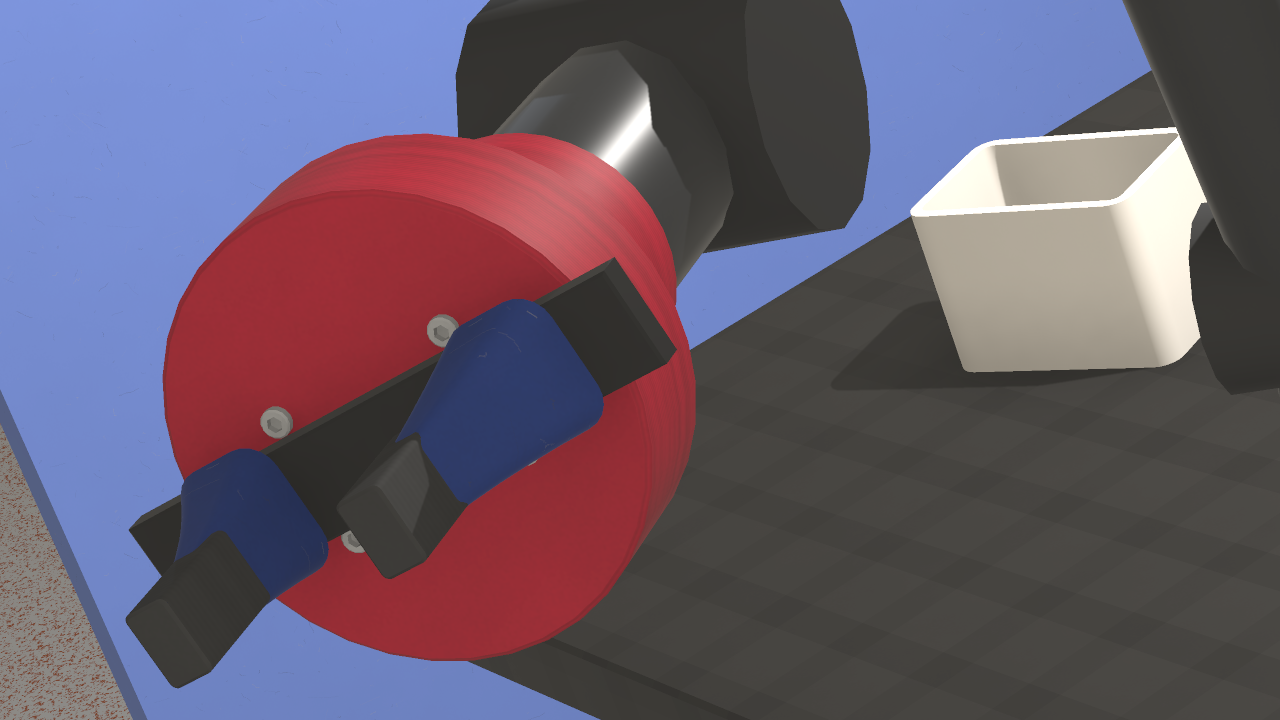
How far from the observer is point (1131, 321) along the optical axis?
4.601ft

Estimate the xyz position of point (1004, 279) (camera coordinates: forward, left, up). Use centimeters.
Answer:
(142.5, -13.0, 2.9)

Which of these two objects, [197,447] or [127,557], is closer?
[197,447]

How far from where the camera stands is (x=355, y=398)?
61.0 cm

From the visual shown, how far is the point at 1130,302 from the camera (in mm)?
1398

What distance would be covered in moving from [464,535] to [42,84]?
1.120m

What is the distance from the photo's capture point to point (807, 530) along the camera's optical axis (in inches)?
54.48

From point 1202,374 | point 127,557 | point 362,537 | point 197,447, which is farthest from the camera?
point 127,557

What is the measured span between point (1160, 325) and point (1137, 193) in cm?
4.9

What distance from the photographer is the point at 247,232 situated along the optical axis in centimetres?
60.3

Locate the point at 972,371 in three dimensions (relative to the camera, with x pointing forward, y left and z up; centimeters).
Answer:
(145.5, -12.1, -0.4)

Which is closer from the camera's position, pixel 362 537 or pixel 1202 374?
pixel 362 537

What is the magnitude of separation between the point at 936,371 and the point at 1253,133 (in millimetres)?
462

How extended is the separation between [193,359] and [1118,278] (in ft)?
2.676

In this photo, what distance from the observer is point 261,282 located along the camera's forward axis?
23.86 inches

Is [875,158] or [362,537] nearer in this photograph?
[362,537]

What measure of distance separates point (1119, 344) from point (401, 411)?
0.836 meters

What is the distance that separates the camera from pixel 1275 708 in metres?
1.171

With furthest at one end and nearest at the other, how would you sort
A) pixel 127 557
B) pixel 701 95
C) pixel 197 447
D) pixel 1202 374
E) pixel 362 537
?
1. pixel 127 557
2. pixel 1202 374
3. pixel 701 95
4. pixel 197 447
5. pixel 362 537

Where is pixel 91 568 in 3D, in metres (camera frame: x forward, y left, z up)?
(1.749, 0.240, -0.091)

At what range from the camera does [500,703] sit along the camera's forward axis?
187.5cm

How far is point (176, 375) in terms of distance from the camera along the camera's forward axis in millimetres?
618

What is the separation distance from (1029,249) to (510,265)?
2.739 ft
